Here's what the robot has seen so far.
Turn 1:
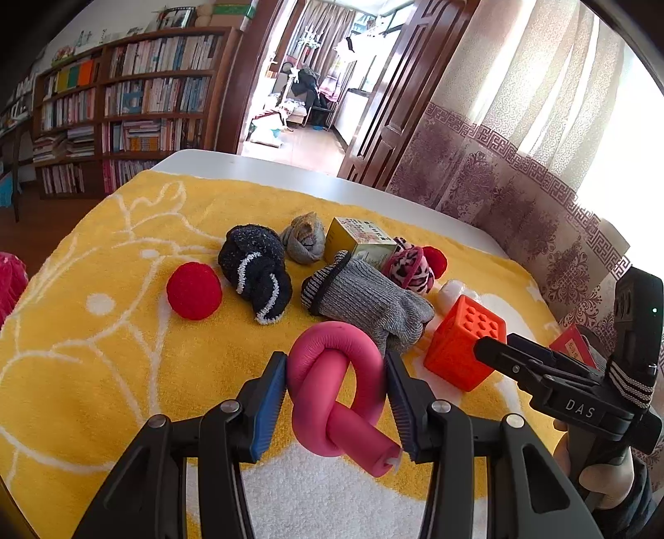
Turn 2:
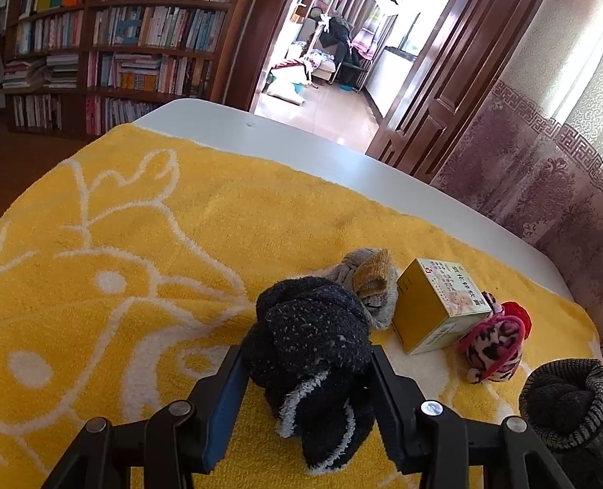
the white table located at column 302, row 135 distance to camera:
38.1cm.
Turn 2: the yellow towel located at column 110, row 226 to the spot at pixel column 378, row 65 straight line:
450.4cm.
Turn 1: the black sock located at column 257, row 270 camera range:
17.3cm.
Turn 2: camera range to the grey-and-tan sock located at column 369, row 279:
14.8cm.
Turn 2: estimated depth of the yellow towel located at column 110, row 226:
16.3cm.
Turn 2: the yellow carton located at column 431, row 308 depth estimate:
15.3cm.
